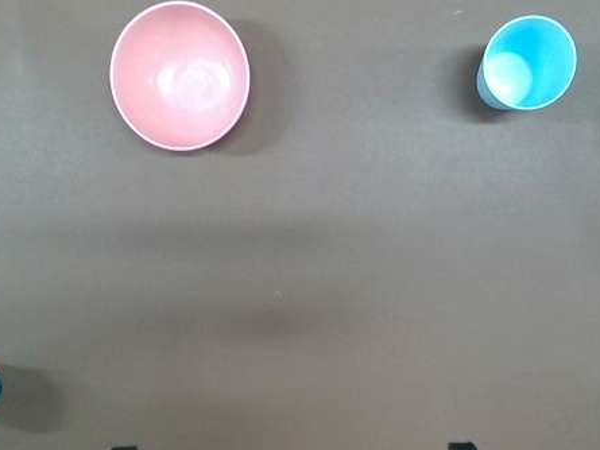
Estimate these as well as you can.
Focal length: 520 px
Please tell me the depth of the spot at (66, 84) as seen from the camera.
0.572 meters.

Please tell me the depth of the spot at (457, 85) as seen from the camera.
0.517 meters.

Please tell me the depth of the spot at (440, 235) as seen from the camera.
0.533 meters.

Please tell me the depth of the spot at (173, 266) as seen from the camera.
0.576 meters.

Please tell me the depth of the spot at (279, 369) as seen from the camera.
0.571 meters.

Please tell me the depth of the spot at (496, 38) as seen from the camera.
0.454 meters.

